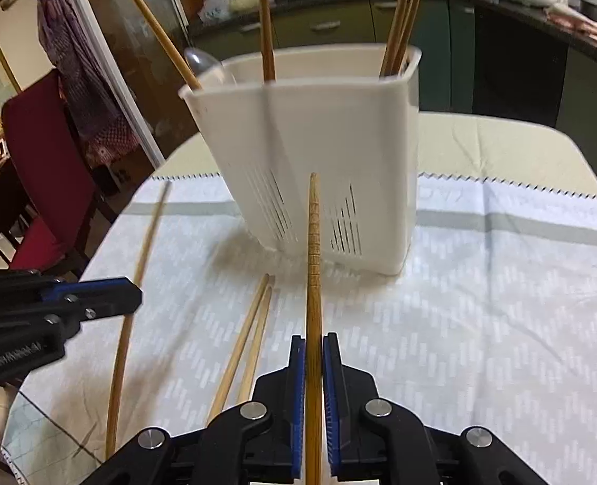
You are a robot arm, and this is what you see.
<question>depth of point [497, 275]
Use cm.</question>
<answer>22.2</answer>
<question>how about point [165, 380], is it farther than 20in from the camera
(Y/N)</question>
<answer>N</answer>
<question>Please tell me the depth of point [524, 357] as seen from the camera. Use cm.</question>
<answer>17.4</answer>
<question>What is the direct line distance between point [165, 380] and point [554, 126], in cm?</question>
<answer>114.7</answer>
